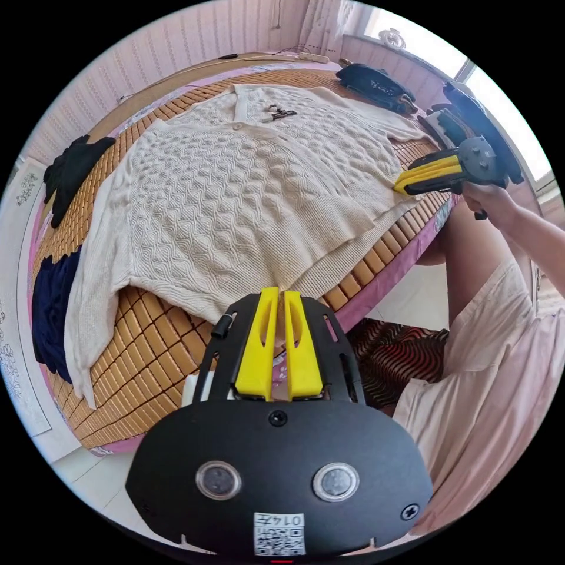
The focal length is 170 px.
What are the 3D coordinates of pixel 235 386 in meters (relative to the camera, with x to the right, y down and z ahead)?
(-0.021, 0.042, 0.061)

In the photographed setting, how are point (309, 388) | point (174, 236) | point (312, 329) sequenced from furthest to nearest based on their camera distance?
point (174, 236), point (312, 329), point (309, 388)

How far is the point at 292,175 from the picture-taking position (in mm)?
184

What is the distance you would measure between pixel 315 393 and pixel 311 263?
14.5cm

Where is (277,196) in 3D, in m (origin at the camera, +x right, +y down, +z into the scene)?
(-0.009, -0.113, 0.187)

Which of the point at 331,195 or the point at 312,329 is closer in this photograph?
the point at 312,329

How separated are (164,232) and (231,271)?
111mm

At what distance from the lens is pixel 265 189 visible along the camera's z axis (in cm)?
18.8

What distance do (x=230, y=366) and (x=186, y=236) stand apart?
0.583 feet

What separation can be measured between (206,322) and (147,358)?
0.10 m

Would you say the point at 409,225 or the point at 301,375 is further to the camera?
the point at 409,225

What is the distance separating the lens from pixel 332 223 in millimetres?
185

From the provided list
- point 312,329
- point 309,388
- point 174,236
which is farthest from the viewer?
point 174,236

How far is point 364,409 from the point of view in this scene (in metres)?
0.05

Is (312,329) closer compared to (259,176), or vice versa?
(312,329)

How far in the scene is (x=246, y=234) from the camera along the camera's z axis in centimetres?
18.2

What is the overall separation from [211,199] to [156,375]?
0.786ft

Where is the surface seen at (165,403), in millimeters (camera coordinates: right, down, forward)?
(-163, 156, 156)

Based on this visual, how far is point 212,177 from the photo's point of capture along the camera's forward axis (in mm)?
186

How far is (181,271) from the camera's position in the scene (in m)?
0.17

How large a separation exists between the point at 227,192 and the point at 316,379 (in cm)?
22.1

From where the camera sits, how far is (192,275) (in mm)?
174

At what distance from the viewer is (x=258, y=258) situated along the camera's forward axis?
181mm
